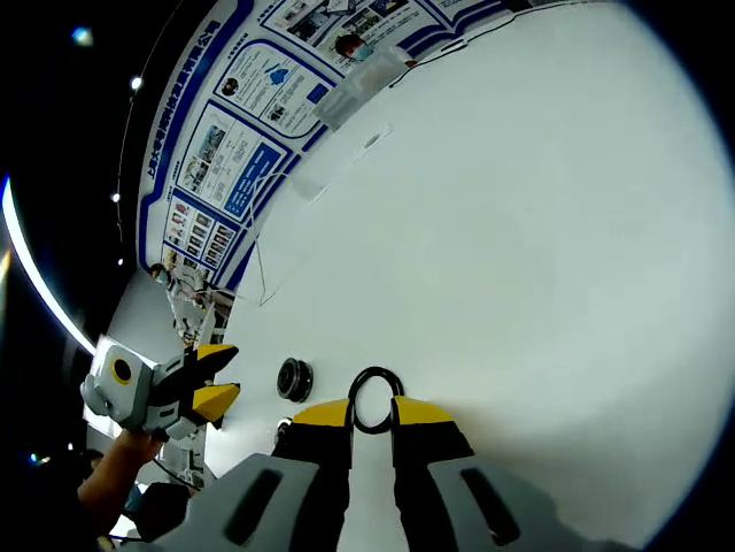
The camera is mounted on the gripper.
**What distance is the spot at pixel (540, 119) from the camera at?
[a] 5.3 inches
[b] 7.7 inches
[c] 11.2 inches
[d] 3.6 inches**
a

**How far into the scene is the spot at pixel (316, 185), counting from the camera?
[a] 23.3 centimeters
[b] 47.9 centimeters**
b

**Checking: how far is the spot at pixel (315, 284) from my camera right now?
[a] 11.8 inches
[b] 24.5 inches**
a

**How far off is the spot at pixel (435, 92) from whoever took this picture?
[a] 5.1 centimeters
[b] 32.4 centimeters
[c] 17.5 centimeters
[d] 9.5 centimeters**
b

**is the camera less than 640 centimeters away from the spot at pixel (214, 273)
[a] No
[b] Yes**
b

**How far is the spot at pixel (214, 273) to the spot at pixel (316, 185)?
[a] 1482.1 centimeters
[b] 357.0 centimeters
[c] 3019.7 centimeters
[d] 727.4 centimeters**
b

